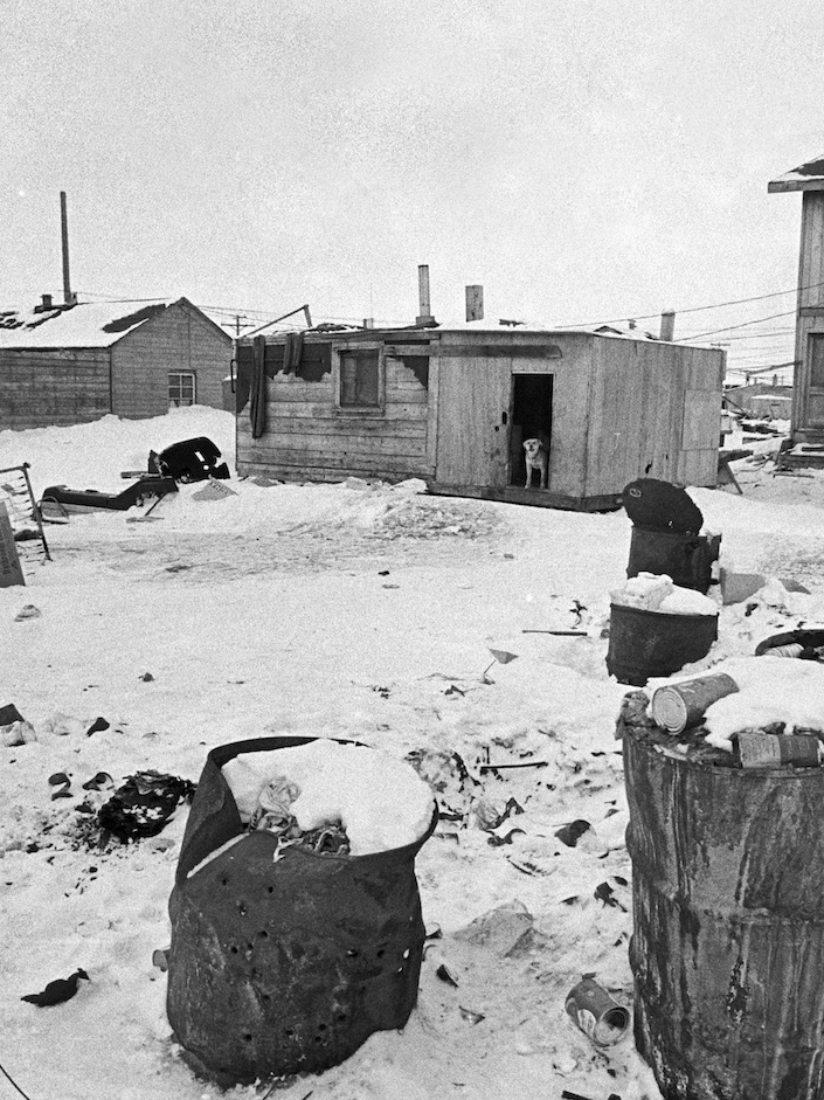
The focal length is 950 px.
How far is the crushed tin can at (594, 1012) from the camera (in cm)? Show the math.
Edges: (570, 990), (623, 1037)
True span ~ 22.8 cm
Span in the image = sqrt((623 - 570)**2 + (1037 - 990)**2) = 71 px
Distance from the camera = focal length * true span / span in the image = 950 * 22.8 / 71 = 305.1 cm
